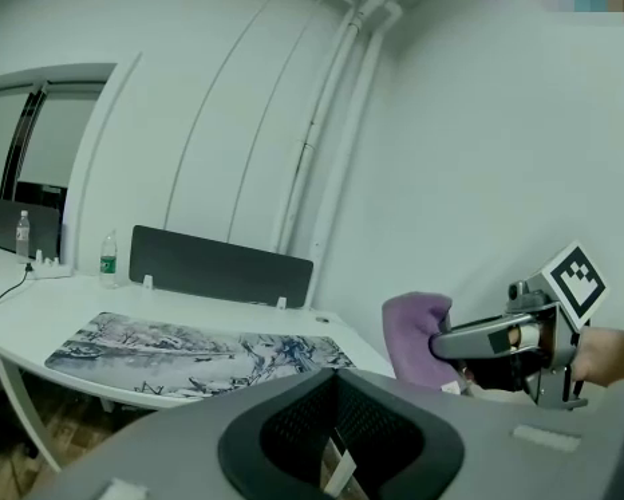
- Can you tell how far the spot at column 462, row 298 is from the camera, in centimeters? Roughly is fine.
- 50 cm
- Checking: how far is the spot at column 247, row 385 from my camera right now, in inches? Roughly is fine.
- 15 in
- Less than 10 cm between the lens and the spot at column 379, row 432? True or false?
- true
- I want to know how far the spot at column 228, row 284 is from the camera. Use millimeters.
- 851 mm
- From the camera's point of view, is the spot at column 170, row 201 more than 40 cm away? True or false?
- true
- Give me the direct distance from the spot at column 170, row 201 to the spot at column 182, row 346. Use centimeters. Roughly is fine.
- 68 cm
